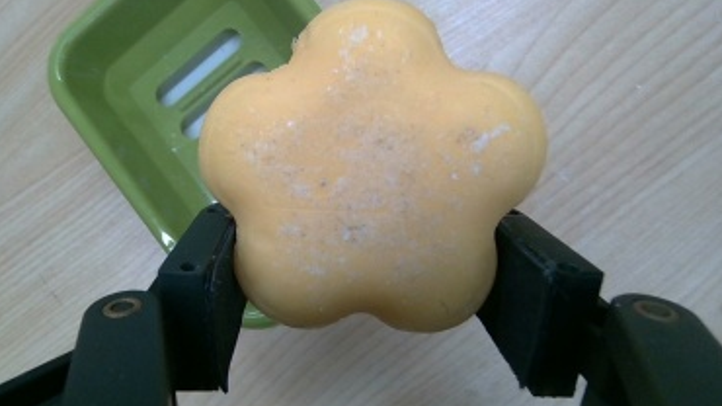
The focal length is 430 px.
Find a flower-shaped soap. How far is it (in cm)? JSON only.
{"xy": [373, 149], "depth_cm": 7.4}
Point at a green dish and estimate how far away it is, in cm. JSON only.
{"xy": [151, 53], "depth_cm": 16.2}
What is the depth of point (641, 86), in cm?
16.2
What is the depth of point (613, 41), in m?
0.163
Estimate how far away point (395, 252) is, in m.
0.076
